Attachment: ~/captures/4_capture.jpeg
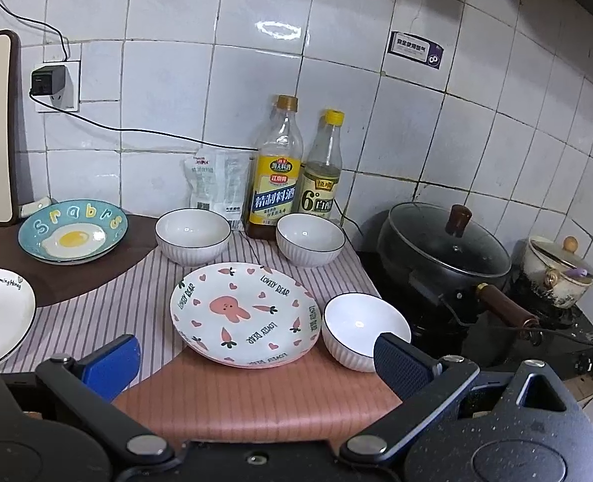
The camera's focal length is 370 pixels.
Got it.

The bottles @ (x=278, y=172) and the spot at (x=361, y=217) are 23.8 centimeters apart.
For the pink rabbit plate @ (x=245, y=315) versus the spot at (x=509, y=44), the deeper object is the spot at (x=509, y=44).
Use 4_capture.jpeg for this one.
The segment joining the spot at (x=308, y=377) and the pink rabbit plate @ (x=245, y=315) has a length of 11.7 centimeters.
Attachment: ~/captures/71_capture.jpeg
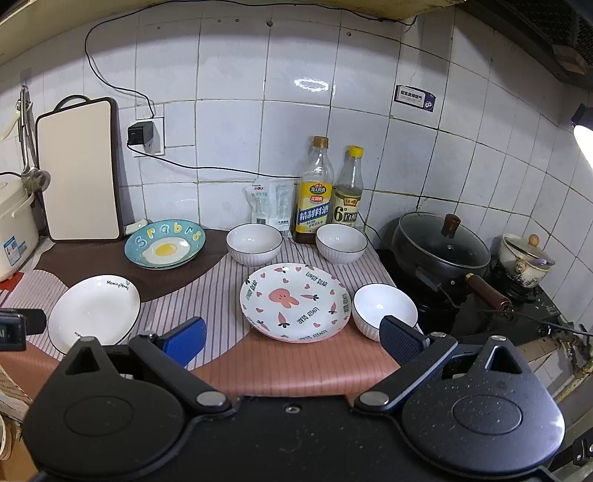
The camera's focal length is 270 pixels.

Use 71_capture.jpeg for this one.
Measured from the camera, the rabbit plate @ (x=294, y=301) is 48.8 centimeters away.
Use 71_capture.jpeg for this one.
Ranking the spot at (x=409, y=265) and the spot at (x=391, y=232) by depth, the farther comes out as the spot at (x=391, y=232).
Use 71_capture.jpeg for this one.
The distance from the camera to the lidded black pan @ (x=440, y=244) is 52.6 centimeters.
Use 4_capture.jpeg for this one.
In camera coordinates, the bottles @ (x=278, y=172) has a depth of 59.5 centimeters.
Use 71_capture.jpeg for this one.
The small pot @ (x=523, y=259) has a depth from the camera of 57.1 centimeters.
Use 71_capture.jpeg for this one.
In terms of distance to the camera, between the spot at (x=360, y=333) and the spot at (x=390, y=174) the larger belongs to the spot at (x=390, y=174).
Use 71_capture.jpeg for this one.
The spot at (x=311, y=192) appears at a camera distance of 58.4 centimeters.
